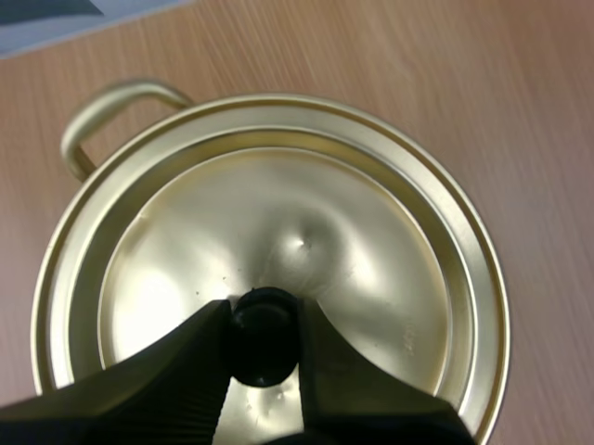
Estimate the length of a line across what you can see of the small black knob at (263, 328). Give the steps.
Real span ≈ 3.2 cm
Opposite edges: (263, 288), (263, 387)
Span in pixels = 387 - 288 = 99 px
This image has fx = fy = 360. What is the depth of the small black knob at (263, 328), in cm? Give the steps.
Distance = focal length × real span / span in pixels = 360 × 3.2 / 99 = 11.6 cm
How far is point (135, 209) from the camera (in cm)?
14.2
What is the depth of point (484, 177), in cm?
20.7
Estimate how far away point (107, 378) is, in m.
0.070
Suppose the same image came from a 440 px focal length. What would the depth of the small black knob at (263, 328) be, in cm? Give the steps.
Distance = focal length × real span / span in pixels = 440 × 3.2 / 99 = 14.2 cm
